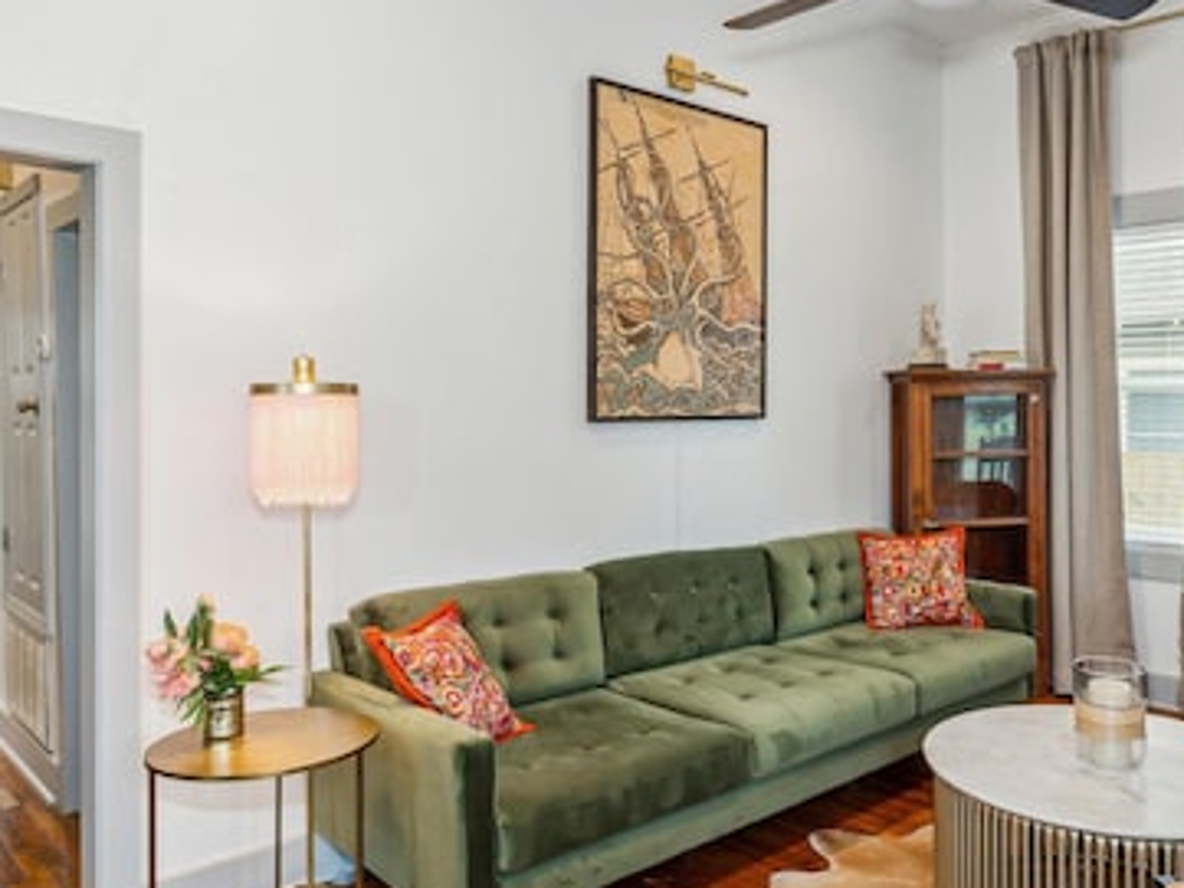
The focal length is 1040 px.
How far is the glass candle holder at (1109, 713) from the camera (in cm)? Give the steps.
Endpoints: (1109, 655), (1109, 769)
True size: about 29.7 cm
Size in pixels = 769 - 655 = 114 px
Depth = focal length * true size / size in pixels = 1040 * 29.7 / 114 = 270.9 cm
